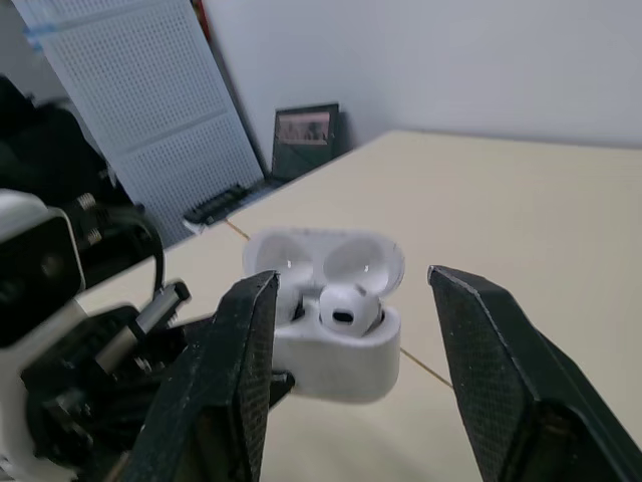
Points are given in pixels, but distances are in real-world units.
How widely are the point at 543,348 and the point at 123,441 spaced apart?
137 millimetres

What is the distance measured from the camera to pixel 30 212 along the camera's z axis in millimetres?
143

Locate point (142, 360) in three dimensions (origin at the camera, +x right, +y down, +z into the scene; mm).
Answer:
(-75, 50, 162)

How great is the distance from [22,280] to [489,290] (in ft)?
0.503

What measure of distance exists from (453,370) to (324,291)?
4.2cm

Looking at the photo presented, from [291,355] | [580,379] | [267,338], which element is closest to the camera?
[580,379]

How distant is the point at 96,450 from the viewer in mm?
139

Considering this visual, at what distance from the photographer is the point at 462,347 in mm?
84

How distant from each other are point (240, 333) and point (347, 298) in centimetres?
4.9

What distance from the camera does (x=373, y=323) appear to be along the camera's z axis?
115 mm

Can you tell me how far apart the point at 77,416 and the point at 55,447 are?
1.9 cm

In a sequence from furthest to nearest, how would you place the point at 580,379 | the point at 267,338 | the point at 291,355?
1. the point at 291,355
2. the point at 267,338
3. the point at 580,379

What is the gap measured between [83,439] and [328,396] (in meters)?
0.092

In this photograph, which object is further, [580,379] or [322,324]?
[322,324]

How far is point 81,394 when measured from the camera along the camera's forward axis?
13.7 centimetres

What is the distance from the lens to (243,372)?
63mm

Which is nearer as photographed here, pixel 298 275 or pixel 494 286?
pixel 494 286

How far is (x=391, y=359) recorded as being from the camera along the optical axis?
11.7 centimetres

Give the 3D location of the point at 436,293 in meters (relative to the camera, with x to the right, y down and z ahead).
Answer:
(0.032, 0.015, 0.111)

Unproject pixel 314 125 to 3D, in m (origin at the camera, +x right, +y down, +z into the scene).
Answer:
(-0.023, -0.320, 1.082)

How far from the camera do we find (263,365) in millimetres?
77

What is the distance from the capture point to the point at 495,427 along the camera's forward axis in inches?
2.67
